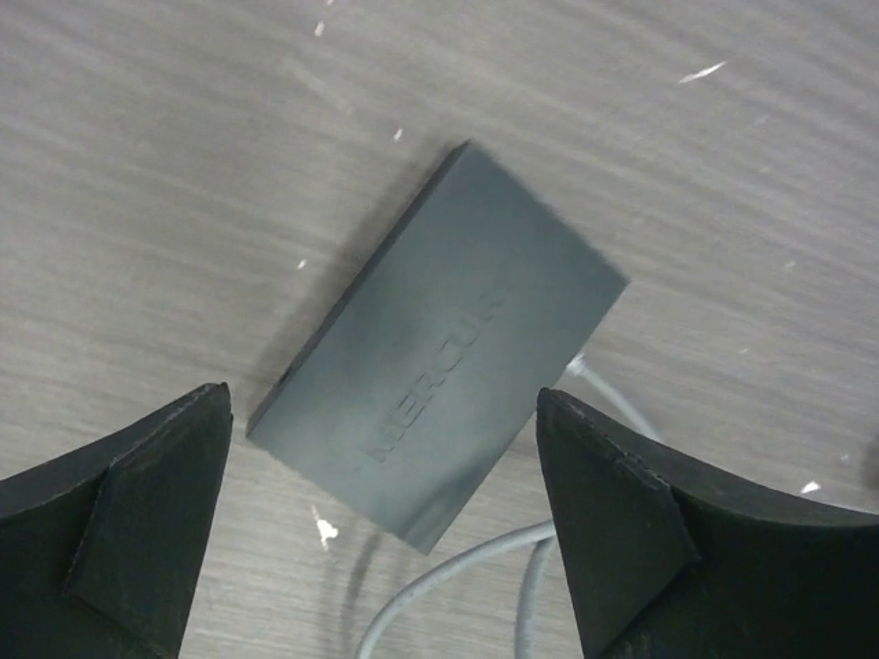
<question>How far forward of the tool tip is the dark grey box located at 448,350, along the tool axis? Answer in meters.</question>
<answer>About 0.079 m, forward only.</answer>
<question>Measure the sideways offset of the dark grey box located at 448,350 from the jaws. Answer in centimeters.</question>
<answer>Roughly 2.8 cm to the right.</answer>
